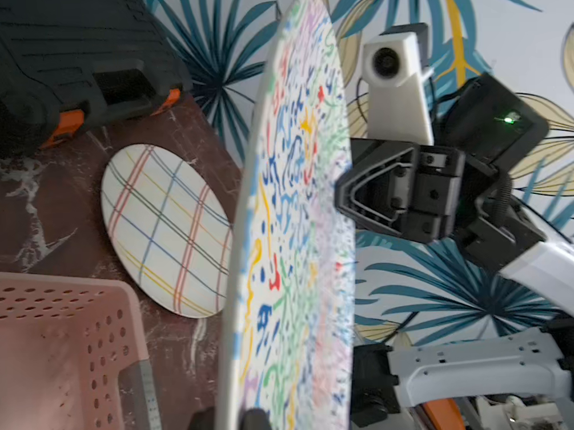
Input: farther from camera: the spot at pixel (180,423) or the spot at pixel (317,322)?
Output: the spot at pixel (180,423)
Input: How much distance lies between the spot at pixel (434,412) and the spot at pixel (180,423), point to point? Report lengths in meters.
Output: 0.836 m
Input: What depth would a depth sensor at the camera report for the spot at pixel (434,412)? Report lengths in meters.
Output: 1.051 m
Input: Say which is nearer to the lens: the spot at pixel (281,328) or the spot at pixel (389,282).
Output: the spot at pixel (281,328)
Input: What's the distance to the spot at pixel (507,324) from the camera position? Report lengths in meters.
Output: 0.865 m
